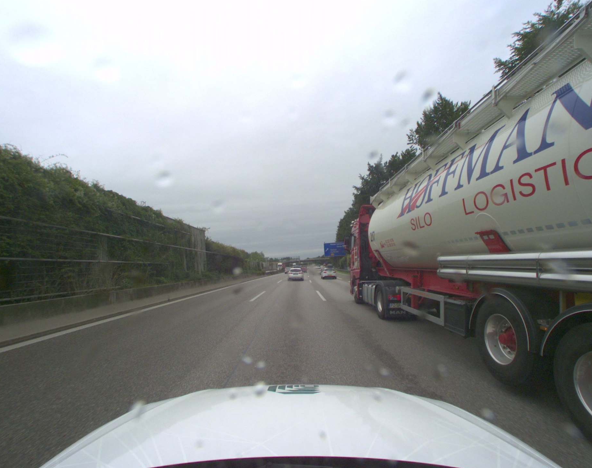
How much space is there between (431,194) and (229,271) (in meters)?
29.2

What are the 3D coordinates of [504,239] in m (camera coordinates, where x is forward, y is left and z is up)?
(4.00, -2.61, -0.09)

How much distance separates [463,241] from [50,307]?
9.69 meters

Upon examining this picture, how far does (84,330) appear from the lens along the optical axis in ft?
24.4

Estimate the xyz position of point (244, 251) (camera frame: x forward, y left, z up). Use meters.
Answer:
(40.35, 6.70, -2.36)

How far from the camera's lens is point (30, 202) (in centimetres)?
828

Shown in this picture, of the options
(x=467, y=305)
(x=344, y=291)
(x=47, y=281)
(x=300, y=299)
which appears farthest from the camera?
(x=344, y=291)

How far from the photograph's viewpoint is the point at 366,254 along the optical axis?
11493 millimetres

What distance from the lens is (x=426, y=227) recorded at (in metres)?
5.90

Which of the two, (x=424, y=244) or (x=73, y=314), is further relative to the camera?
(x=73, y=314)

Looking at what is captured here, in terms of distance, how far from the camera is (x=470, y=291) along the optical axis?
17.4ft

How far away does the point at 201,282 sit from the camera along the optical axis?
67.4 ft

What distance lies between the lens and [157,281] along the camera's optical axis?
15.4 metres

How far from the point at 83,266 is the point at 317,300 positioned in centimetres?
920

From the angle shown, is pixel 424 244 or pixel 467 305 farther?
pixel 424 244

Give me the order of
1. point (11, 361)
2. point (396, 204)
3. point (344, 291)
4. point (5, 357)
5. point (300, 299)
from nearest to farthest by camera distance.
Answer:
point (11, 361) → point (5, 357) → point (396, 204) → point (300, 299) → point (344, 291)

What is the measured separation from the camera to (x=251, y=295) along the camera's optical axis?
55.6 ft

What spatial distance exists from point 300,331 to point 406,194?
3.88 meters

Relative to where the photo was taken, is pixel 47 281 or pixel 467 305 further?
pixel 47 281

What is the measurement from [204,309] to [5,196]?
6464 millimetres

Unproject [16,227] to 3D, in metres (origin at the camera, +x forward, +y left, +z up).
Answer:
(8.06, 7.29, 0.14)

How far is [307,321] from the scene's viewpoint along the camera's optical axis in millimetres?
8531

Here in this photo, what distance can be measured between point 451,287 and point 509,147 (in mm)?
3044
